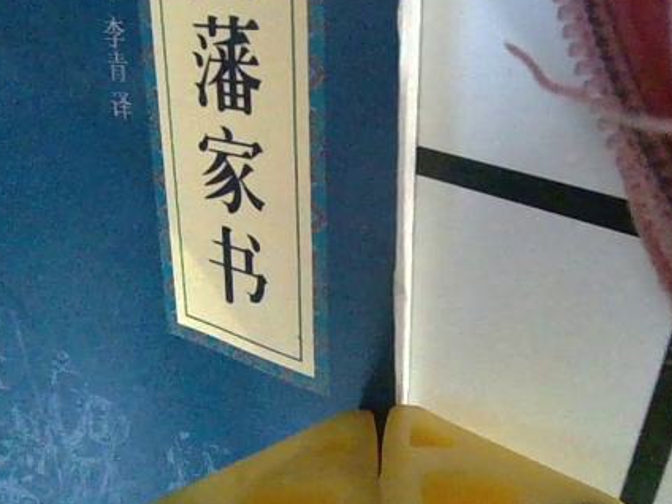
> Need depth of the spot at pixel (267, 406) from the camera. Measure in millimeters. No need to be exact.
105 millimeters
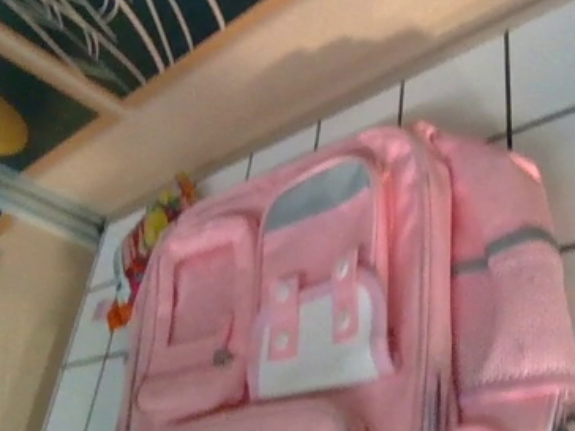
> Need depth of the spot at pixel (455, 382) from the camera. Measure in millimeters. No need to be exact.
321 millimeters
